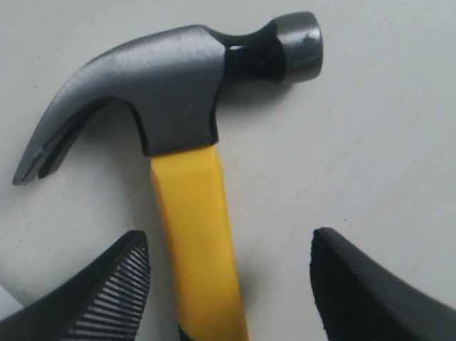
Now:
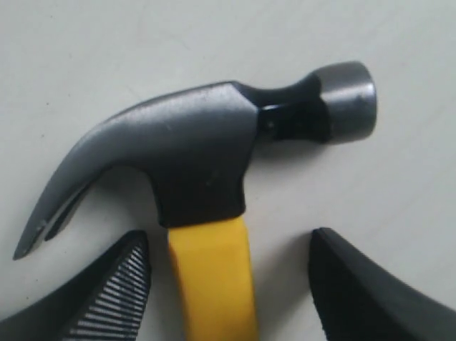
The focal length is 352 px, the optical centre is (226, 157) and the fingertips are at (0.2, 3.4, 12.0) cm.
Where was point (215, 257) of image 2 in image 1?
[192, 180]
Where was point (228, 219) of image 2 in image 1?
[203, 147]
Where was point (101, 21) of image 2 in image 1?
out of view
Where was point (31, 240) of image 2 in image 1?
[29, 167]
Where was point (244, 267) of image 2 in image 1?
[218, 190]
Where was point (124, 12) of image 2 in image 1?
out of view
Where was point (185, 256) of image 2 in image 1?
[166, 179]
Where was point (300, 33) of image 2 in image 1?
out of view
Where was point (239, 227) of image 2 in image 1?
[212, 155]
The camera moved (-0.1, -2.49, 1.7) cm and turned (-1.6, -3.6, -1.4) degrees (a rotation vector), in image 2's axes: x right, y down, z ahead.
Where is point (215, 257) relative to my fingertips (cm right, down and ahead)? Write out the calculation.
Match in image 1: (192, 180)
Lens distortion: small
Without the rotation = (192, 180) rotated by (1.6, 3.6, 1.4) degrees = (214, 170)
Shift in y = 170 - 257 = -87 px
Pixels from centre = 170 - 157 = 13 px
Depth = (focal length * move down - pixels from centre * move ahead) / shift = (352 * (-2.49) - 13 * 1.7) / (-87) = (-876.48 - 22.1) / (-87) = -898.58 / (-87) = 10.3 cm
Right of the camera = (x - centre x) * depth / focal length = (215 - 226) * 10.3 / 352 = -0.3 cm
Down from the camera = (y - centre y) * depth / focal length = (257 - 157) * 10.3 / 352 = 2.9 cm
Offset = (right, down, depth) - fingertips = (-0.3, 2.9, 10.3) - (0.2, 3.4, 12.0) = (-0.5, -0.5, -1.7) cm
Would the fingertips close on that exact spot? maybe
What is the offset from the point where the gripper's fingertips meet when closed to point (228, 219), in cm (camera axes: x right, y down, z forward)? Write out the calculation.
Match in image 1: (203, 147)
Lens distortion: small
Without the rotation = (203, 147) rotated by (1.6, 3.6, 1.4) degrees = (226, 137)
Shift in y = 137 - 219 = -82 px
Pixels from centre = 137 - 157 = -20 px
Depth = (focal length * move down - pixels from centre * move ahead) / shift = (352 * (-2.49) - (-20) * 1.7) / (-82) = (-876.48 - (-34)) / (-82) = -842.48 / (-82) = 10.3 cm
Right of the camera = (x - centre x) * depth / focal length = (228 - 226) * 10.3 / 352 = 0.1 cm
Down from the camera = (y - centre y) * depth / focal length = (219 - 157) * 10.3 / 352 = 1.8 cm
Offset = (right, down, depth) - fingertips = (0.1, 1.8, 10.3) - (0.2, 3.4, 12.0) = (-0.1, -1.6, -1.7) cm
Would the fingertips close on that exact spot? no
